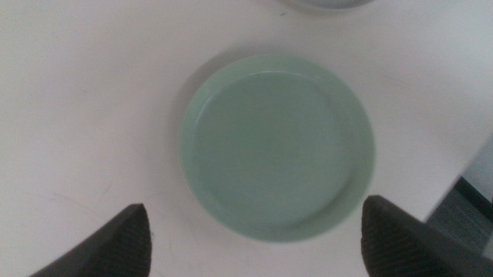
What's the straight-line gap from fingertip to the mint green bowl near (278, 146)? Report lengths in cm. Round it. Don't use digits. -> Twenty-four centimetres.
